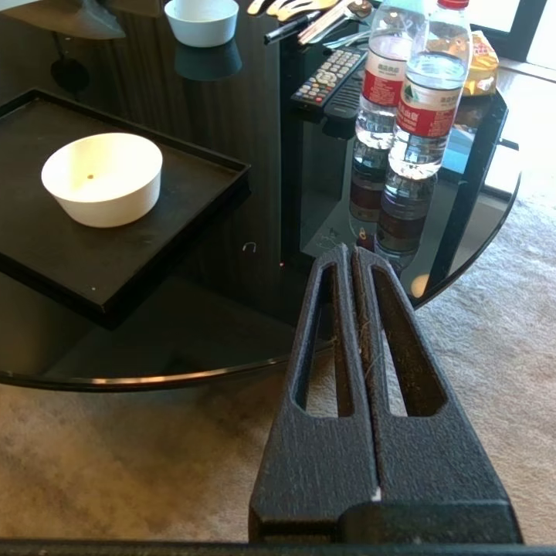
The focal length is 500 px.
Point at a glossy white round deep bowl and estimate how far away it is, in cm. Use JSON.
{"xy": [102, 172], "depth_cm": 56.4}
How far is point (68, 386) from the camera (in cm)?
40.6
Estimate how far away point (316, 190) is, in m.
0.587
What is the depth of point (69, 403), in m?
0.857
